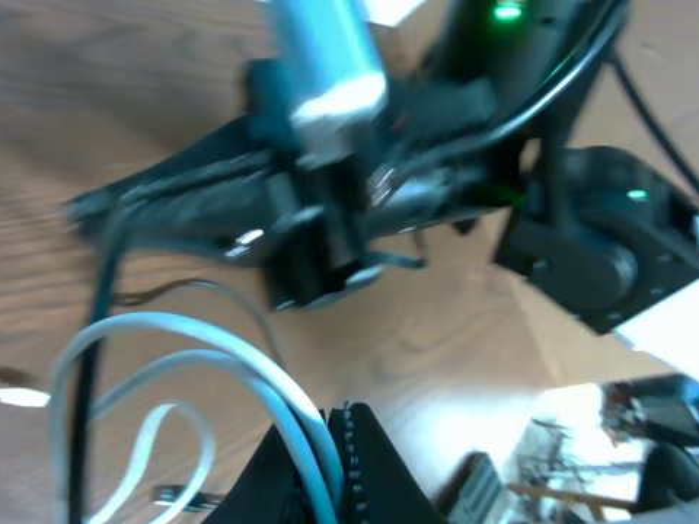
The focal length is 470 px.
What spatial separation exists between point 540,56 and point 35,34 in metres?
0.458

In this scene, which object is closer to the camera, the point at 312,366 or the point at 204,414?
the point at 204,414

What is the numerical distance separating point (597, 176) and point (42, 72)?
18.18 inches

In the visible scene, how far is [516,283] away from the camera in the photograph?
980 mm

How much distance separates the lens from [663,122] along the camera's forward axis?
0.757 metres

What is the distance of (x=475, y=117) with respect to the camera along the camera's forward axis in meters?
0.182

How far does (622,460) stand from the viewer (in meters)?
2.879

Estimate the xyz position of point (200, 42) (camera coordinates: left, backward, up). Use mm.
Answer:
(185, -572, 270)

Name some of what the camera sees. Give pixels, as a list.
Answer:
- white cable [235,348]

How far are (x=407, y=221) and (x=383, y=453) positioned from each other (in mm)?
155

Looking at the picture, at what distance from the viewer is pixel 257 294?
0.512 metres

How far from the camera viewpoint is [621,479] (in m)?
2.679

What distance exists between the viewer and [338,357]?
0.569 m

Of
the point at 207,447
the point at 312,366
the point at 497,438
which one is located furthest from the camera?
the point at 497,438

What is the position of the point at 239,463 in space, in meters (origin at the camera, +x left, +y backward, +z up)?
(0.103, -0.435, -0.188)

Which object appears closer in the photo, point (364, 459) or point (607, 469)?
point (364, 459)

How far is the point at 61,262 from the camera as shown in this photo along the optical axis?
0.379 m

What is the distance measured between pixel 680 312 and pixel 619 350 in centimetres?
77.1
